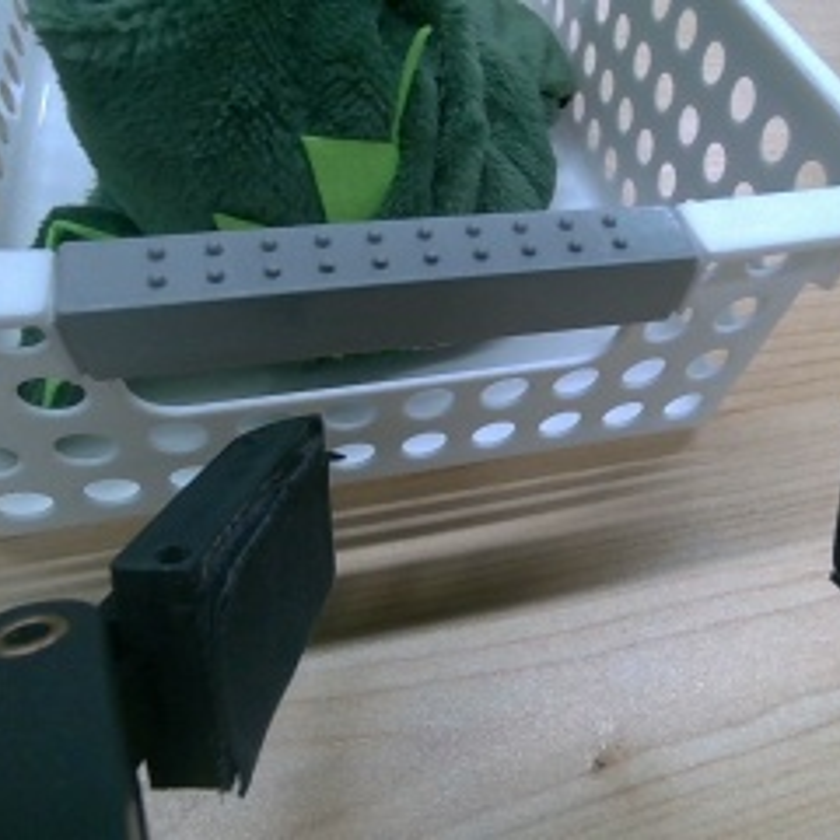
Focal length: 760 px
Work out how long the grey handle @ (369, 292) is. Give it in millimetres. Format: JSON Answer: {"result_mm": 79}
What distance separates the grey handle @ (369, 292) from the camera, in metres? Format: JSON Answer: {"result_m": 0.092}
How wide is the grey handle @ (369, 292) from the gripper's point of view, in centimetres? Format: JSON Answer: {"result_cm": 1.6}
